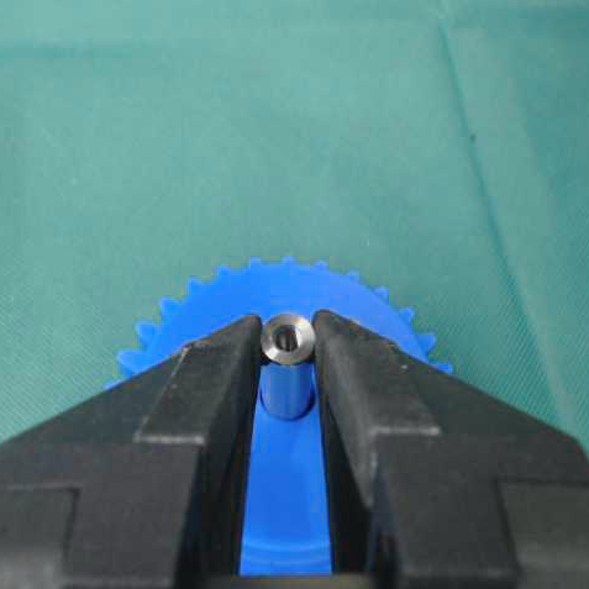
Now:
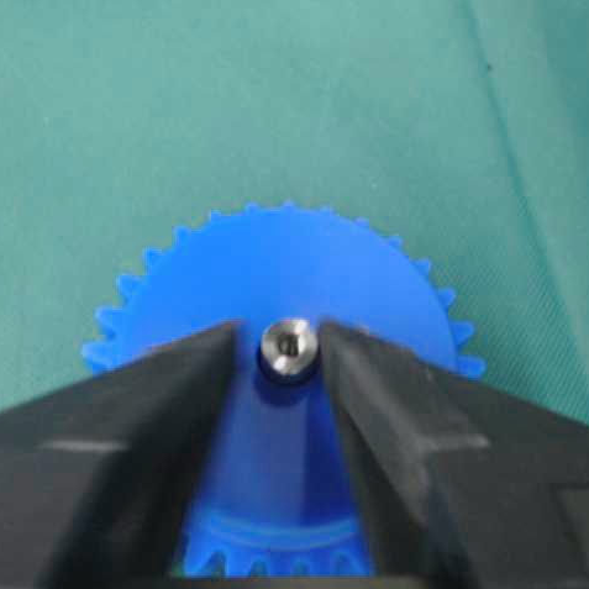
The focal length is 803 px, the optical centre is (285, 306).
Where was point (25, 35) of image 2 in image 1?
[55, 104]
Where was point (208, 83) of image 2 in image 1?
[219, 149]
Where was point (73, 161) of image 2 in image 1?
[97, 218]
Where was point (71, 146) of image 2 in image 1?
[95, 205]
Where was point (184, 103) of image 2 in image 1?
[197, 167]
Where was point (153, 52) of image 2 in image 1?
[170, 121]
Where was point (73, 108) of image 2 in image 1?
[98, 170]
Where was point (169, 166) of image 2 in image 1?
[183, 224]
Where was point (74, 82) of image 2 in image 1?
[99, 147]
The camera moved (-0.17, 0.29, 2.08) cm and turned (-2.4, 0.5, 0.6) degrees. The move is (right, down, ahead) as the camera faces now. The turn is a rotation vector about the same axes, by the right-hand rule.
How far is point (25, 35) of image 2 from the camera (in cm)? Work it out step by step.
In image 1: (55, 104)
Lens distortion: small
Without the rotation = (55, 104) rotated by (2.4, -0.5, -0.6) degrees = (42, 70)
Parallax in y = 70 - 35 = 35 px
Pixels from centre = 70 - 306 = -236 px
Depth = (focal length · move down - pixels from centre · move ahead) / parallax = (803 · 0.29 - (-236) · 2.08) / 35 = (232.87 - (-490.88)) / 35 = 723.75 / 35 = 20.7 cm
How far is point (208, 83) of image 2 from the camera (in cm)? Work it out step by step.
In image 1: (219, 149)
Lens distortion: small
Without the rotation = (219, 149) rotated by (2.4, -0.5, -0.6) degrees = (209, 114)
Parallax in y = 114 - 83 = 31 px
Pixels from centre = 114 - 306 = -192 px
Depth = (focal length · move down - pixels from centre · move ahead) / parallax = (803 · 0.29 - (-192) · 2.08) / 31 = (232.87 - (-399.36)) / 31 = 632.23 / 31 = 20.4 cm
